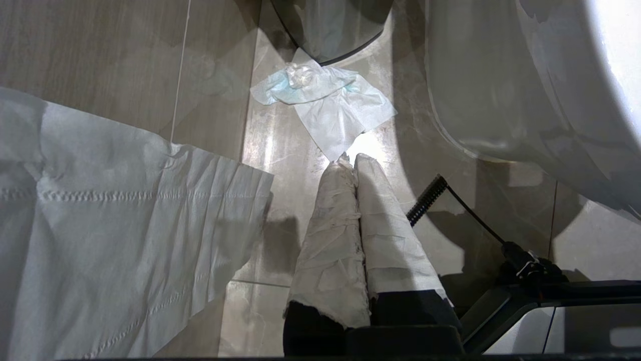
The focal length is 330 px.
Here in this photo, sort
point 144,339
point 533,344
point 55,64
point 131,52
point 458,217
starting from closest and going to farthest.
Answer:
point 144,339, point 55,64, point 131,52, point 533,344, point 458,217

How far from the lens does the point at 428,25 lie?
2.079ft

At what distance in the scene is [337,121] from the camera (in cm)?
62.8

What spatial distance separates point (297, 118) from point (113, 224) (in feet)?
1.79

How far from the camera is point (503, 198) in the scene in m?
0.62

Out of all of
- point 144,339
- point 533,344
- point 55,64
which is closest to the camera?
point 144,339

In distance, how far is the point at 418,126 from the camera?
2.085ft

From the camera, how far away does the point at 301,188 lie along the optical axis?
0.62 metres

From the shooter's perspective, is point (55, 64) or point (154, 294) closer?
point (154, 294)

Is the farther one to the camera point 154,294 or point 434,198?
point 434,198

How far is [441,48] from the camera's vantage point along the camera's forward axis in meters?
0.58

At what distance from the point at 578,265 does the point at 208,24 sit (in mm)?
761

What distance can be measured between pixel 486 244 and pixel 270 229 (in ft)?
1.37

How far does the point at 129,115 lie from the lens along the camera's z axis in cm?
28.5

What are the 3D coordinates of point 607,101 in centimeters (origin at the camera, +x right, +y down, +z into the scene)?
(19.5, -5.4, 21.5)

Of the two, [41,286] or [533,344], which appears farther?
[533,344]

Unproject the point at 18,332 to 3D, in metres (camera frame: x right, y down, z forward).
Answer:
(-0.075, 0.038, 0.081)

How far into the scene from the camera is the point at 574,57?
23.3cm

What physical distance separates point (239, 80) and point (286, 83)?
95 millimetres

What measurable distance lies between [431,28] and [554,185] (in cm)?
38.4

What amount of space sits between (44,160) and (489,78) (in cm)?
49.9

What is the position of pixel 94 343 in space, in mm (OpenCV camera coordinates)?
(-77, 55, 110)

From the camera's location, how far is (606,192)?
281 millimetres
